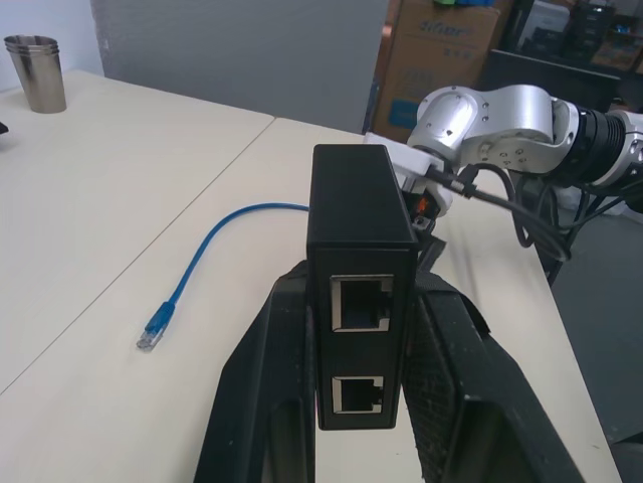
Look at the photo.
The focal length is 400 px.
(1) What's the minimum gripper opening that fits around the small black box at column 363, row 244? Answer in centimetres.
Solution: About 2.0 centimetres
